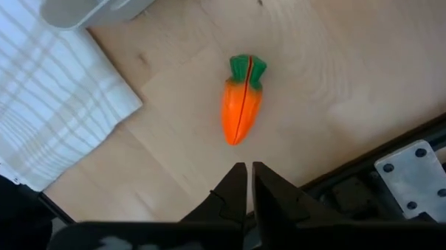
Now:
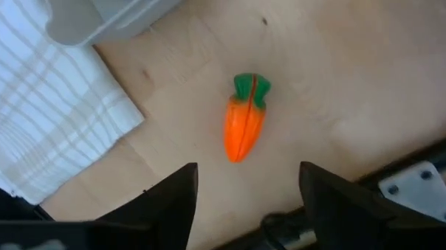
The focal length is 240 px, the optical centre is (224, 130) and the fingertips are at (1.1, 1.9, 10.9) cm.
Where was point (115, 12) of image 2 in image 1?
out of view
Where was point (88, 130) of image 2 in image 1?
[86, 117]
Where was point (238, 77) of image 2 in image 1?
[234, 59]
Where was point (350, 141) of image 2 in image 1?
[347, 122]
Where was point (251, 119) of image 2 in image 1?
[247, 101]
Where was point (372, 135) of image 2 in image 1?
[369, 115]
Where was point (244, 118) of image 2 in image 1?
[241, 100]
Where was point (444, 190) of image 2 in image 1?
[439, 167]
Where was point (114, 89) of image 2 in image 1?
[111, 74]
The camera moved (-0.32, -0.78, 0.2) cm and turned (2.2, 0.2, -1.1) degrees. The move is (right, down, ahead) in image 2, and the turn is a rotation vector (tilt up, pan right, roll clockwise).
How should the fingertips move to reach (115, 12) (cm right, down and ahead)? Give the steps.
Match in image 1: out of view, so can't triangulate
Estimated depth: about 21.7 cm
Right of the camera: about -10.0 cm
Down from the camera: about -10.8 cm
From the fingertips = (right, down, depth) - fingertips = (-10.0, -10.8, 21.7) - (1.1, 1.9, 10.9) = (-11.1, -12.7, 10.8) cm
Would closing now pinch that exact spot? no
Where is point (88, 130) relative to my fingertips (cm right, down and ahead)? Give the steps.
Match in image 1: (86, 117)
Lens distortion: small
Corrected for the turn = (86, 117) rotated by (-2.2, -0.2, 1.1) degrees = (85, 124)
Shift in y = 124 - 130 = -6 px, too small to triangulate
Estimated depth: about 25.2 cm
Right of the camera: about -14.5 cm
Down from the camera: about 0.1 cm
From the fingertips = (right, down, depth) - fingertips = (-14.5, 0.1, 25.2) - (1.1, 1.9, 10.9) = (-15.6, -1.8, 14.3) cm
Would closing now pinch that exact spot? no
